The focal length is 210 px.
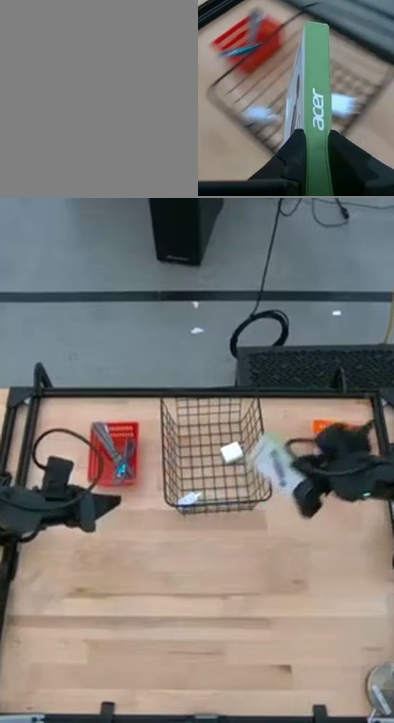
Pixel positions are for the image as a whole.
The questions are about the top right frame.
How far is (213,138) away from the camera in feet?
1.42

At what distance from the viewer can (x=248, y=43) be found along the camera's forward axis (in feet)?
1.70

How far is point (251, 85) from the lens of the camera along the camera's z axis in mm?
490

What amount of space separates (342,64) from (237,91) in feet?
0.82

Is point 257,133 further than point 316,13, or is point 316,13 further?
point 316,13

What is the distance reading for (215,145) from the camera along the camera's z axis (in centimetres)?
42.2

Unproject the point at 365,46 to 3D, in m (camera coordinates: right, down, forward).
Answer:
(0.163, -0.121, 0.501)

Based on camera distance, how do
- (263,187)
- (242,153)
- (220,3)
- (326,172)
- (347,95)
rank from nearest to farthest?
(263,187)
(326,172)
(242,153)
(347,95)
(220,3)

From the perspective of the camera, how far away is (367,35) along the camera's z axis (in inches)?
20.07

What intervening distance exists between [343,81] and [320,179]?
393 mm

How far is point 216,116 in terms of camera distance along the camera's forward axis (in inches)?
18.10

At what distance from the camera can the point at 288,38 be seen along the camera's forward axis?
0.56m

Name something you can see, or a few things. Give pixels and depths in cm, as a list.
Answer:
- packet (313, 95): 10.6 cm

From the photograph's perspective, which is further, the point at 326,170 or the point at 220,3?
the point at 220,3

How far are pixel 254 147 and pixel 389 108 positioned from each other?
0.909 ft

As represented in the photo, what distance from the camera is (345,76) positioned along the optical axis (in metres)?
0.47

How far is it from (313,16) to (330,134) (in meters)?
0.54

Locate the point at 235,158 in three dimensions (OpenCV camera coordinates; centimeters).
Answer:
(-11.7, 11.7, 40.2)
